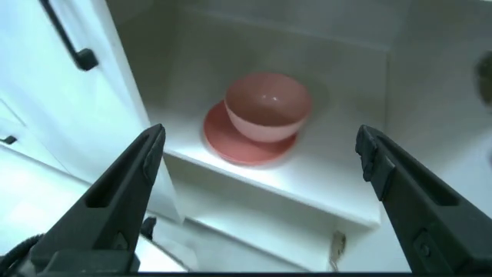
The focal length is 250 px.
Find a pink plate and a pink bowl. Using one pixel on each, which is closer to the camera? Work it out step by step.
Pink plate: at (240, 150), depth ≈ 41.9 cm
Pink bowl: at (267, 101), depth ≈ 47.1 cm
Comparison: 41.9 < 47.1
Closer to the camera: pink plate
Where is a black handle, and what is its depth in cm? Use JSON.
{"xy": [84, 58], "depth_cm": 29.0}
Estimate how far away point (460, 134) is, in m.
0.234
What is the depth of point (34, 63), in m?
0.358
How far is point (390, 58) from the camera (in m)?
0.601
